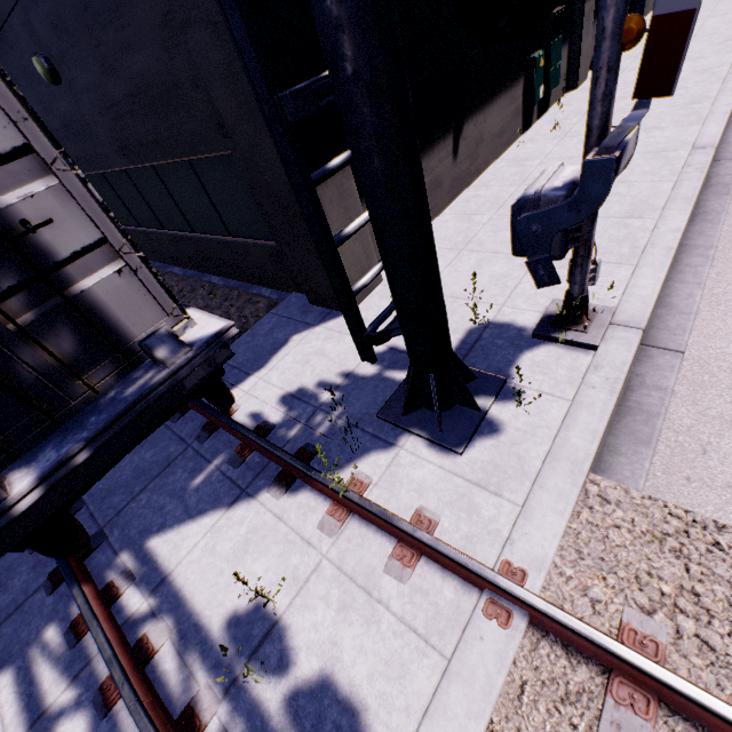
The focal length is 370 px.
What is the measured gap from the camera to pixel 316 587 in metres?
3.09

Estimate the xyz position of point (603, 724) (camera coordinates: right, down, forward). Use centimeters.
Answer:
(139, 209, 214)

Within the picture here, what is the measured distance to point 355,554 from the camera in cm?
319

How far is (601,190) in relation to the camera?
292 centimetres

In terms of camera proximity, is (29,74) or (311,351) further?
(29,74)

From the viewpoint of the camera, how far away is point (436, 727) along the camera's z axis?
2.29 meters

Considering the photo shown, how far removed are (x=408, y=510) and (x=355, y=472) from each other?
0.69 m

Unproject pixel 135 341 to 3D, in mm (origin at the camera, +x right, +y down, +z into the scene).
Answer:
(-2189, -234, 3477)

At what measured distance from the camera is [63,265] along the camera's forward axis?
2955mm

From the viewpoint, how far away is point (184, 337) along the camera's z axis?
12.1 feet

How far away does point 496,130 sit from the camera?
835cm

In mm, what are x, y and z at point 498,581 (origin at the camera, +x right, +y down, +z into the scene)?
(940, 1535, 2605)

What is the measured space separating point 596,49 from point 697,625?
395cm

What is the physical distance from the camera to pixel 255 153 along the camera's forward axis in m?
4.60

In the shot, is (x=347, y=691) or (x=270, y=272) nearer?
(x=347, y=691)

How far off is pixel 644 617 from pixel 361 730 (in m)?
2.00

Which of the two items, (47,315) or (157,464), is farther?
(157,464)

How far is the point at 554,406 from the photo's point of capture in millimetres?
3662

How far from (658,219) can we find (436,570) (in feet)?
19.0

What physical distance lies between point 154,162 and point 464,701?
8.78 metres

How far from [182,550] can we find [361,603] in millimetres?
1980

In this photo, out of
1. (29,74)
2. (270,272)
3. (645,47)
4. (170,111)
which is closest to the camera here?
(645,47)

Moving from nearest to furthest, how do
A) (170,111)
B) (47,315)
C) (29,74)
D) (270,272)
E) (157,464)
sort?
(47,315) → (157,464) → (170,111) → (270,272) → (29,74)
